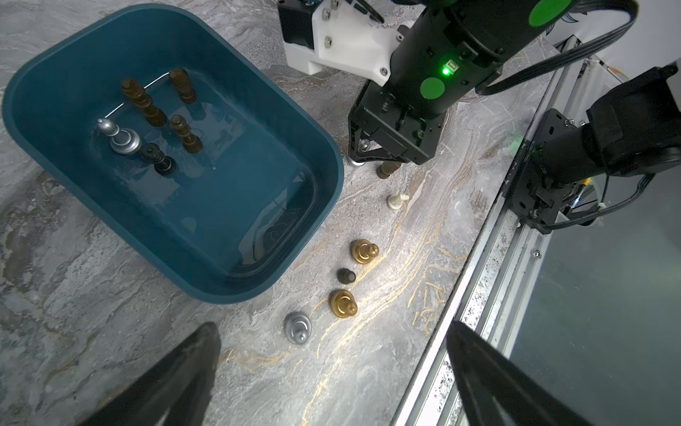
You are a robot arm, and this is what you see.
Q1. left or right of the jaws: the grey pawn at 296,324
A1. left

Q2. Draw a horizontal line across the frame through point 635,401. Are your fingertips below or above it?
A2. above

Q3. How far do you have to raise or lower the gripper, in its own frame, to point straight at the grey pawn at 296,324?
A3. down by 109 mm

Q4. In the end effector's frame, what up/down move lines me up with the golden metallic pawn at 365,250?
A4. down by 59 mm

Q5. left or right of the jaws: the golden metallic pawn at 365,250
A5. right

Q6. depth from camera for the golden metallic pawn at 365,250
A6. 236 mm

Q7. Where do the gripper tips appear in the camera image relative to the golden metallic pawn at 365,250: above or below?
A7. below

